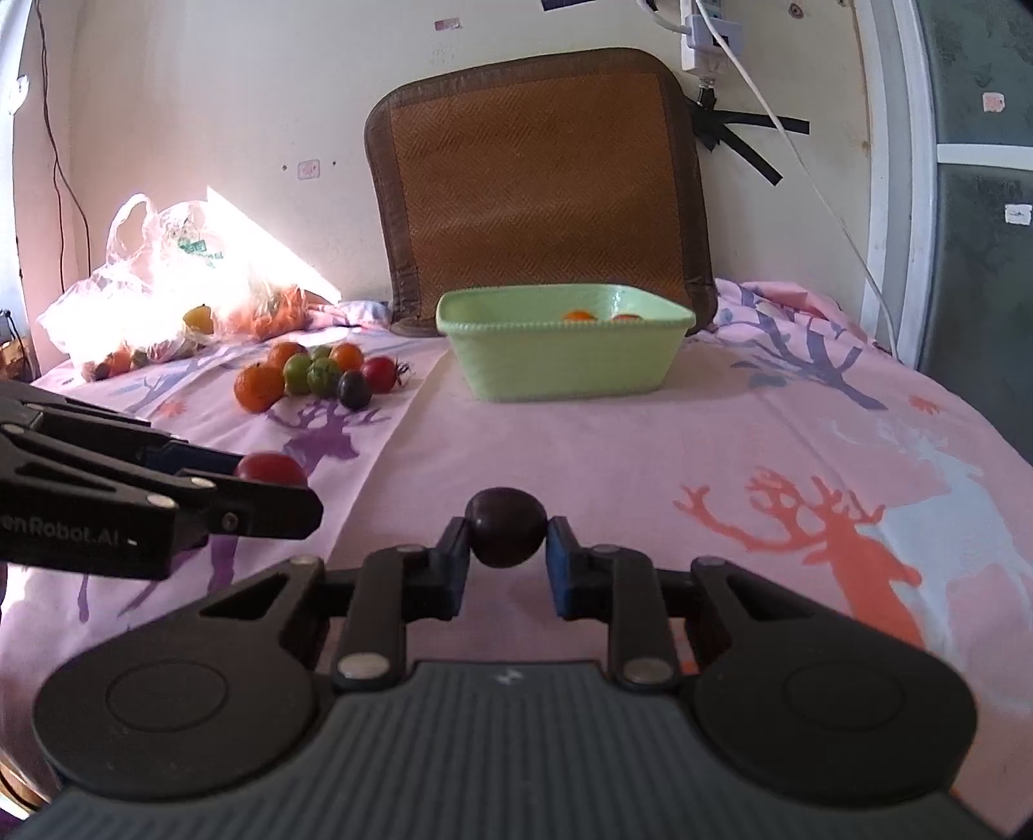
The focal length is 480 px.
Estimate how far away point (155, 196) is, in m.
0.557
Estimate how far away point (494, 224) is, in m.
0.525
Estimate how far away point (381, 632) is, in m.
0.063
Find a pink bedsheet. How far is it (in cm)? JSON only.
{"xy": [787, 450], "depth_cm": 22.9}
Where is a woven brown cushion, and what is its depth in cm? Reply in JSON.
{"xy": [547, 167], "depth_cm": 49.2}
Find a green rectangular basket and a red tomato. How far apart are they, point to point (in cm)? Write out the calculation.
Green rectangular basket: pixel (514, 345), depth ≈ 27.6 cm
Red tomato: pixel (381, 371), depth ≈ 32.6 cm
Gap in the image plane ≈ 9.2 cm
Depth gap = 32.6 − 27.6 = 5.0 cm
Distance = √(gap in the image plane² + depth gap²) = √(9.2² + 5.0²) = 10.5 cm
